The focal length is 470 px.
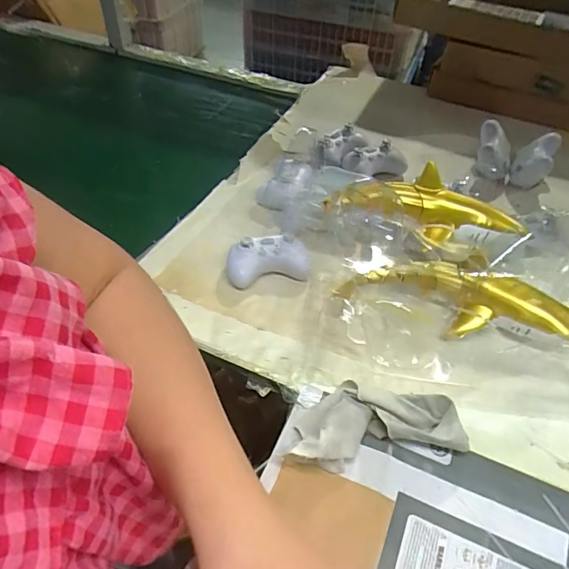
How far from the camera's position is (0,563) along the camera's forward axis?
0.175 metres

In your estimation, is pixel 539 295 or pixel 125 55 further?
pixel 125 55

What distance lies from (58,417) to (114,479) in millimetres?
93

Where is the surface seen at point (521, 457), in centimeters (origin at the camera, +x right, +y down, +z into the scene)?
(24.2, 17.7, 47.7)

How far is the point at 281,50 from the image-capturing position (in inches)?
68.60

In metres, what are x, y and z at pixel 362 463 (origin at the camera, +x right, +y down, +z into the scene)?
(0.078, 0.180, 0.469)

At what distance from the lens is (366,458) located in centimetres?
47.3

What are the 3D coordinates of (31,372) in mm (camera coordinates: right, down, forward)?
(-95, 33, 176)

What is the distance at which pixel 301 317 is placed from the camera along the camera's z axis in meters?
0.596

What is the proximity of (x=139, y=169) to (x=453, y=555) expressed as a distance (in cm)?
100.4

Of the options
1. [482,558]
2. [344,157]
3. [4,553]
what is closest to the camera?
[4,553]

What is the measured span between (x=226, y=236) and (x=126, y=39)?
28.88 inches

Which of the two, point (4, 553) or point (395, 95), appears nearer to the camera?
point (4, 553)

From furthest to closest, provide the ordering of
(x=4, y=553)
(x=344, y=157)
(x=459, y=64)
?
(x=459, y=64) > (x=344, y=157) > (x=4, y=553)

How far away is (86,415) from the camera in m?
0.181

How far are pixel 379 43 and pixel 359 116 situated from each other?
77.7cm

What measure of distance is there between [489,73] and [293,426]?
2.703 feet

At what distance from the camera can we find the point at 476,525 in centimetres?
43.9

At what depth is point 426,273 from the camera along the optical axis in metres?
0.601

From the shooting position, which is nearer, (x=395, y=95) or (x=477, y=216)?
(x=477, y=216)

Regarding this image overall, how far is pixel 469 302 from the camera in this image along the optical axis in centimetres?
58.1

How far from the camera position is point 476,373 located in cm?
54.0

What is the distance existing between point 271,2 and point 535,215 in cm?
130.4
